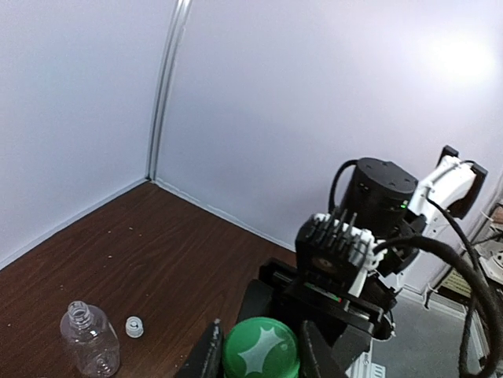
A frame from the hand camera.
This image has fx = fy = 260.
To withdraw sideways from the small white cap near x=134, y=323, should the gripper move to the left or to the right?
A) left B) right
-> B) right
Taking the green cap near x=261, y=350 as the fixed target, in which direction, right or left, must the small white cap near x=134, y=323 travel within the frame?
A) right B) left
-> A) right
Which way does the small white cap near x=134, y=323 need to move relative to the camera to reach the green cap near x=261, y=350, farther or closer?
A) closer B) farther
-> A) closer
